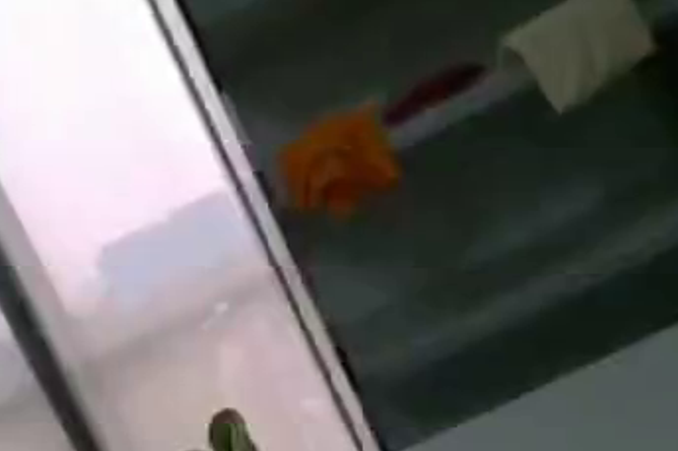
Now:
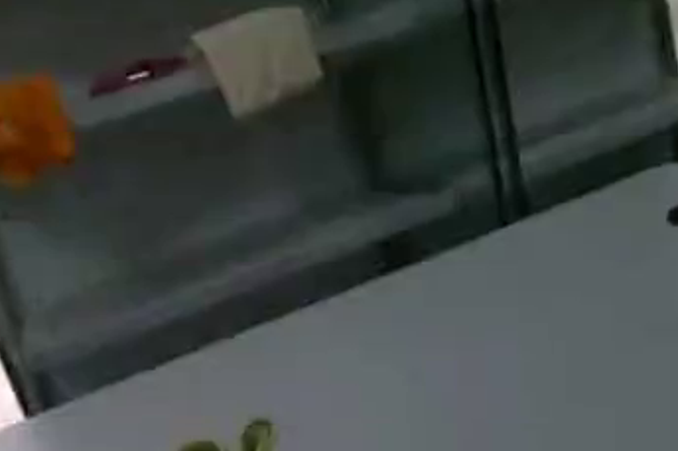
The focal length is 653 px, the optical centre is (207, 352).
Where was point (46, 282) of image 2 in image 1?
[345, 305]
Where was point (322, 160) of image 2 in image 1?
[631, 142]
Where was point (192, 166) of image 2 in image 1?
[484, 171]
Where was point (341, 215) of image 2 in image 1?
[674, 196]
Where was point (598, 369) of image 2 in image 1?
out of view
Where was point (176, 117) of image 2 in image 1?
[465, 124]
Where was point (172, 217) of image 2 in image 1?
[467, 226]
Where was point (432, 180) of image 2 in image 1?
out of view
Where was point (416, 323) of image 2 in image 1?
out of view
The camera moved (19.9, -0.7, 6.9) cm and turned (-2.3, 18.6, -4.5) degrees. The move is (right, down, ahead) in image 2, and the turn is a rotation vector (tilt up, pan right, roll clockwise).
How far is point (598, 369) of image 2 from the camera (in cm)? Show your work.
Match in image 1: out of view, so can't triangulate
Depth by eye ≈ 38.2 cm
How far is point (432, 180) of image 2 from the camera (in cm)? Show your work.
Match in image 1: out of view, so can't triangulate
Depth by eye ≈ 142.2 cm
